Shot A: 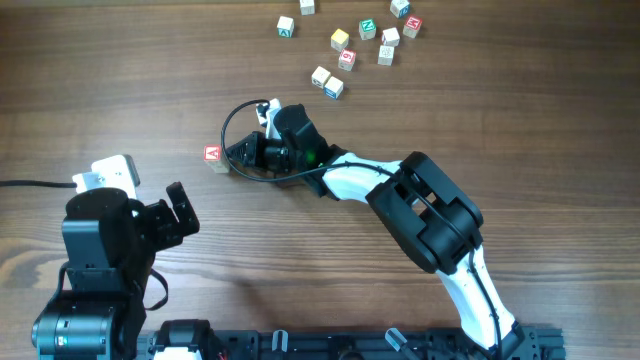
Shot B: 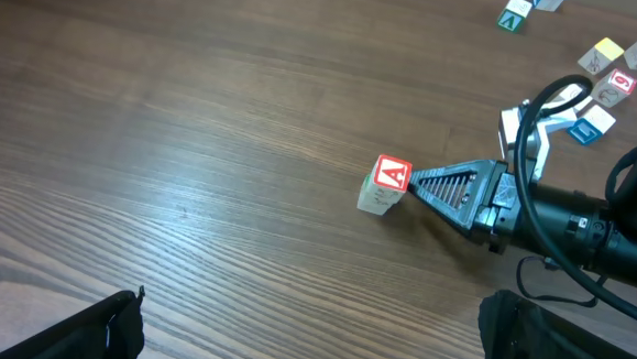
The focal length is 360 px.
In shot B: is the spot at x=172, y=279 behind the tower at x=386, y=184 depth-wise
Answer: yes
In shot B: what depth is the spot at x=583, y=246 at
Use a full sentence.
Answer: The spot at x=583, y=246 lies at roughly 253 mm from the camera.
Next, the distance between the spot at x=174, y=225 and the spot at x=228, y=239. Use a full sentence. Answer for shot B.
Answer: The straight-line distance between the spot at x=174, y=225 and the spot at x=228, y=239 is 59 mm.
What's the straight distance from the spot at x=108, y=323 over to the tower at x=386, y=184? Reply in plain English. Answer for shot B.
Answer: Straight-line distance, the spot at x=108, y=323 to the tower at x=386, y=184: 251 mm.
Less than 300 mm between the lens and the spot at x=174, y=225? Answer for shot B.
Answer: no
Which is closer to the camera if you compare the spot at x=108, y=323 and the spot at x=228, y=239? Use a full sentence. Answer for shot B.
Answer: Looking at the spot at x=108, y=323 and the spot at x=228, y=239, what sits nearer the lens is the spot at x=108, y=323.
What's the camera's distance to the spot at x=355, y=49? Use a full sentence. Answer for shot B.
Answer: The distance from the camera to the spot at x=355, y=49 is 479 mm.
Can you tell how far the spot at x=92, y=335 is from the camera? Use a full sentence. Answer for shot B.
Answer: In camera coordinates, the spot at x=92, y=335 has a depth of 75 mm.
